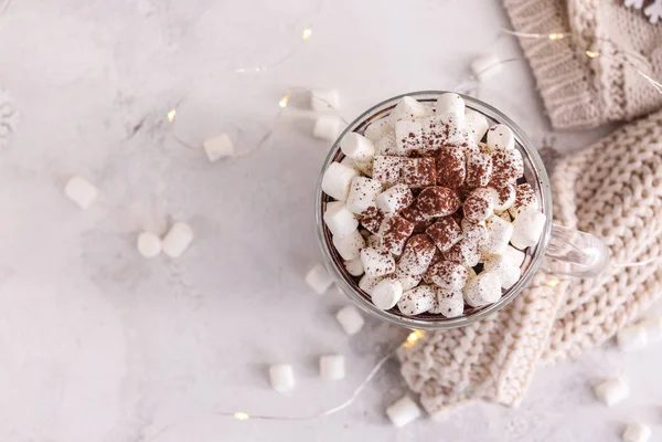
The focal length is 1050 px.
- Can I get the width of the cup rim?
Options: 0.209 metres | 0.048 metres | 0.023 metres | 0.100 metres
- 0.100 metres
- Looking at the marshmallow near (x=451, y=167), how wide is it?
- 0.011 metres
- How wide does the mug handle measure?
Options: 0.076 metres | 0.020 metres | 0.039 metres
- 0.020 metres
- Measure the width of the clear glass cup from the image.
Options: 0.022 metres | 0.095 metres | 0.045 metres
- 0.095 metres
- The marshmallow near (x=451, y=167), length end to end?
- 0.016 metres
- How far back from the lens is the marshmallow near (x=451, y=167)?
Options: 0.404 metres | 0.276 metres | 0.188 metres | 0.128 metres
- 0.404 metres
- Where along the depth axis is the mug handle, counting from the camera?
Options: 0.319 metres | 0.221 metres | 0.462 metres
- 0.462 metres
